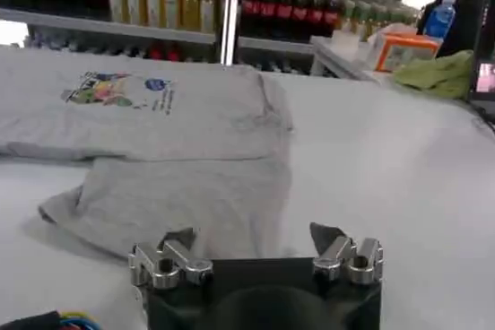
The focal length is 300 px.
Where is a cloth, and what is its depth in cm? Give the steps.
Position in the image: (438, 75)
Opposite edges: (431, 60), (438, 95)
Span in the image = √((438 − 431)² + (95 − 60)²) = 36 px
Real span ≈ 8.4 cm
Distance = focal length × real span / span in the image = 300 × 8.4 / 36 = 70.0 cm
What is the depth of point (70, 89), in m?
0.432
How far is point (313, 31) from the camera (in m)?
1.330
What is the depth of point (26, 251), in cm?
20.5
